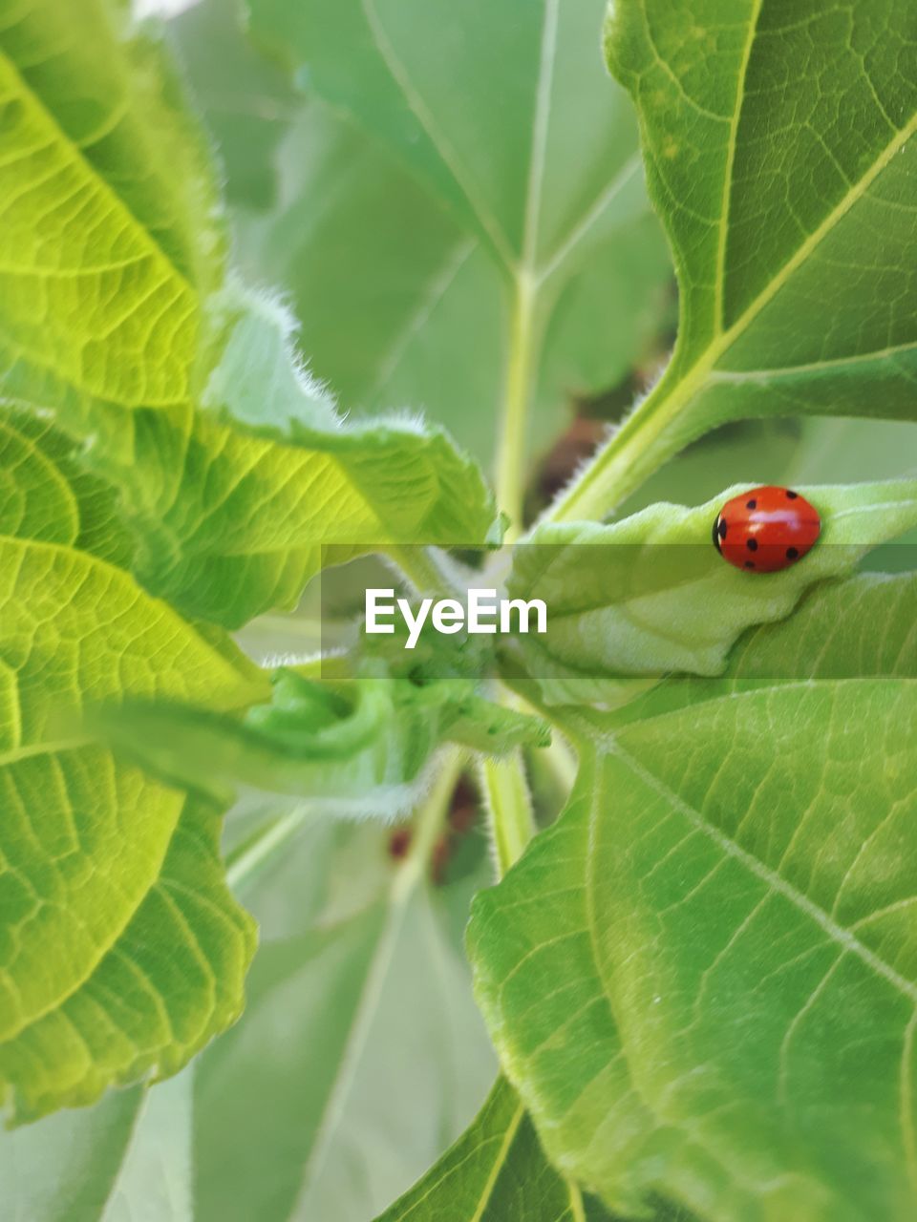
distance from camera to the green leaf located at (323,738)? No need to be exact. The green leaf located at (323,738) sits 8 cm from the camera.
